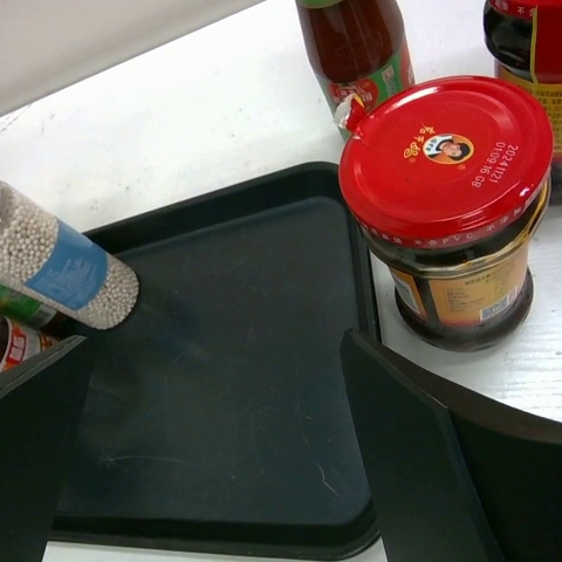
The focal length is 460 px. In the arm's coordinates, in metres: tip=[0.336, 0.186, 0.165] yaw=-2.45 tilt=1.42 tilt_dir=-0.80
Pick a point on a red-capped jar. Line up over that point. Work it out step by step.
Red-capped jar: at (445, 166)
Spot straight below the gripper: (344, 431)
Offset right in the image ≈ 0.081 m
Offset up in the image ≈ 0.047 m
Image right, in the arm's axes = (cos(yaw), sin(yaw)) = (cos(-2.45), sin(-2.45)) = (-0.770, -0.638)
Image up, in the arm's axes = (-sin(yaw), cos(yaw)) = (0.638, -0.770)
Move = offset right × image right + offset up × image up = 0.081 × (-0.770, -0.638) + 0.047 × (0.638, -0.770) = (-0.032, -0.088) m
Target = tip + move = (0.336, 0.186) + (-0.032, -0.088) = (0.304, 0.098) m
Distance to move = √((-0.032)² + (-0.088)²) = 0.094 m
Lined up already (within 0.02 m)? 0.094 ≥ 0.02, so no
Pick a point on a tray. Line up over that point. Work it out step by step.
Tray: at (219, 447)
Spot straight below the gripper: (344, 431)
Offset right in the image ≈ -0.080 m
Offset up in the image ≈ 0.000 m
Image right, in the arm's axes = (cos(yaw), sin(yaw)) = (cos(-2.45), sin(-2.45)) = (-0.770, -0.638)
Image up, in the arm's axes = (-sin(yaw), cos(yaw)) = (0.638, -0.770)
Move = offset right × image right + offset up × image up = -0.080 × (-0.770, -0.638) + 0.000 × (0.638, -0.770) = (0.062, 0.051) m
Target = tip + move = (0.336, 0.186) + (0.062, 0.051) = (0.398, 0.237) m
Distance to move = √(0.062² + 0.051²) = 0.080 m
Lined up already (within 0.02 m)? 0.080 ≥ 0.02, so no
